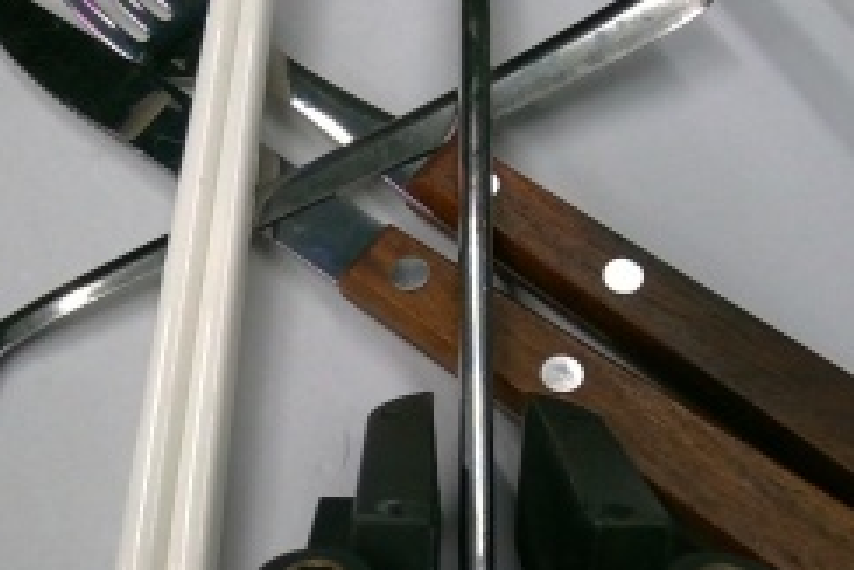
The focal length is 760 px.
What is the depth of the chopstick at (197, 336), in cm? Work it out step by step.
True size ~ 1.2 cm
Edge pixels: (154, 331), (237, 342)
Size in the image = sqrt((237 - 154)**2 + (342 - 331)**2) = 84 px
Distance = focal length * true size / size in the image = 760 * 1.2 / 84 = 10.9 cm
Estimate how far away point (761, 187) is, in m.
0.12
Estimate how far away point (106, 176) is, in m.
0.14
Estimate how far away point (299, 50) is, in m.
0.14
